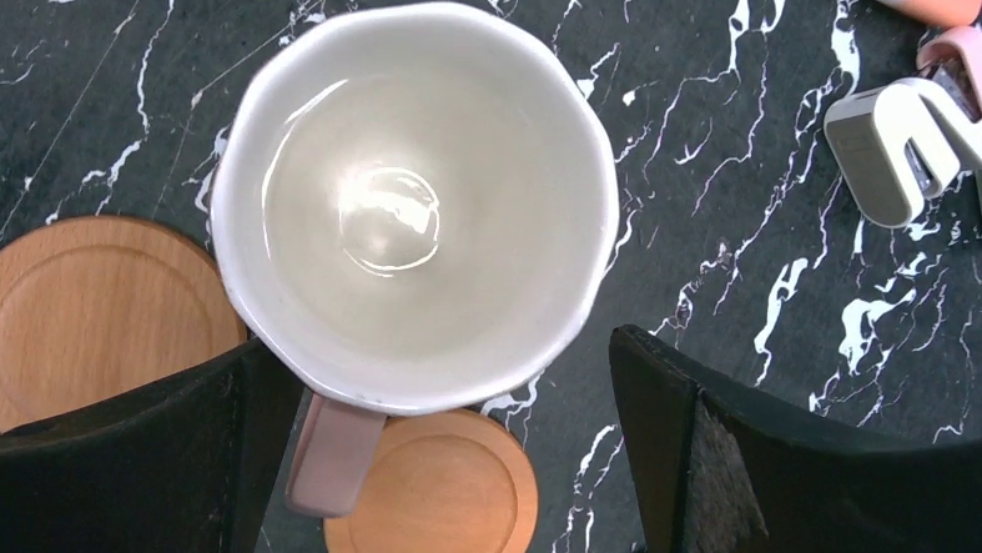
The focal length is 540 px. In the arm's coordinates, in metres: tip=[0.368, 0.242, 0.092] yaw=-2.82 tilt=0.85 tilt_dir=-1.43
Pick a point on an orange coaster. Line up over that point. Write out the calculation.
Orange coaster: pixel (99, 312)
Spot straight below the gripper: (455, 335)
Offset right in the picture ≈ -0.116 m
Offset up in the picture ≈ 0.002 m
Picture right, in the arm's axes = (cos(yaw), sin(yaw)) = (cos(-2.82), sin(-2.82)) = (-0.949, -0.316)
Picture up, in the arm's axes = (-sin(yaw), cos(yaw)) = (0.316, -0.949)
Move = offset right × picture right + offset up × picture up = -0.116 × (-0.949, -0.316) + 0.002 × (0.316, -0.949) = (0.111, 0.035) m
Goal = tip + move = (0.368, 0.242) + (0.111, 0.035) = (0.479, 0.277) m
Length of the move = √(0.111² + 0.035²) = 0.116 m
Lined up before moving (within 0.02 m)? 0.116 ≥ 0.02, so no
